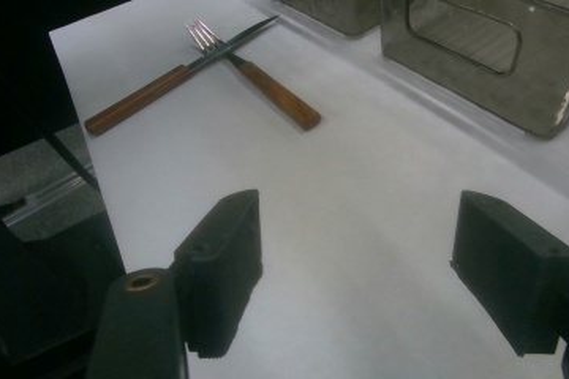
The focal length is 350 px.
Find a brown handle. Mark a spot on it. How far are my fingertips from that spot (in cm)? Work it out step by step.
Where the fingertips would meet: at (353, 209), depth ≈ 11.2 cm
Brown handle: at (111, 116), depth ≈ 28.3 cm
Forward = object depth - fingertip depth = 28.3 - 11.2 = 17.1 cm
Right of the fingertips ≈ -18.7 cm
Down from the fingertips ≈ -6.8 cm
Total distance = √(forward² + right² + down²) = √(17.1² + (-18.7)² + (-6.8)²) = 26.2 cm
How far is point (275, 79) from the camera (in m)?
0.291
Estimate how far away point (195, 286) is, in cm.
6.6
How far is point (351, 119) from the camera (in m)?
0.246
